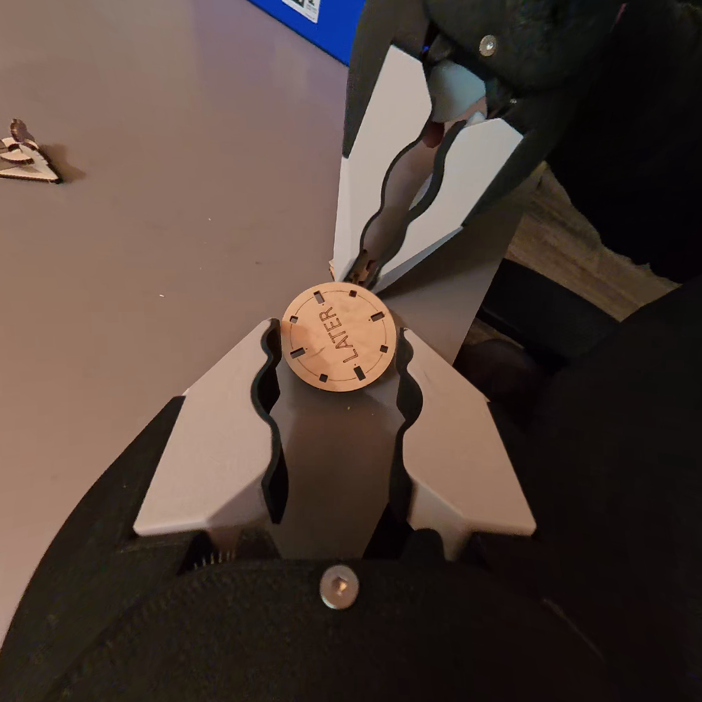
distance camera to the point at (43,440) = 12 centimetres
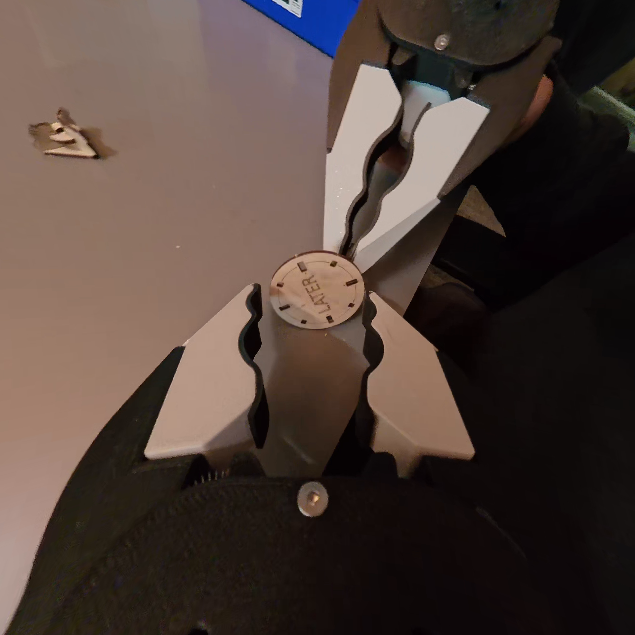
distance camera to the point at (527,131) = 19 centimetres
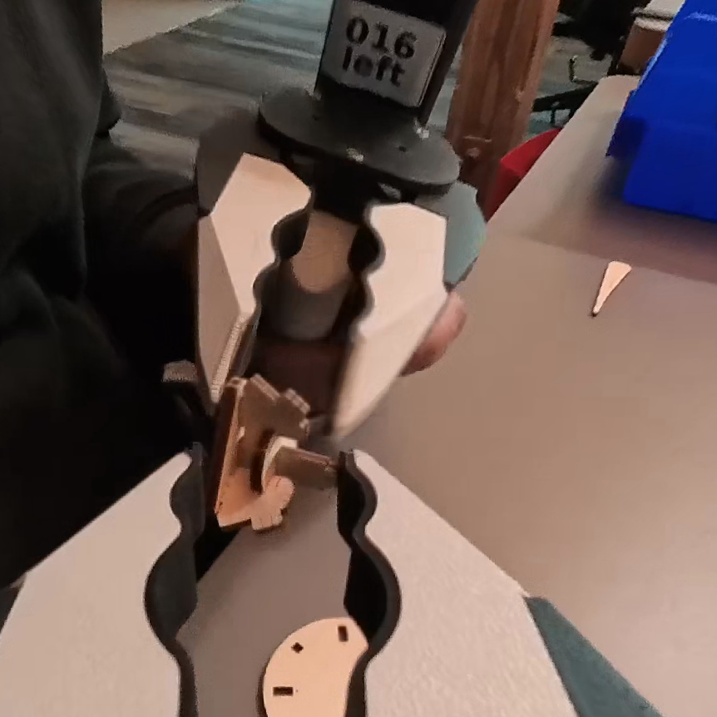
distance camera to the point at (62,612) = 8 centimetres
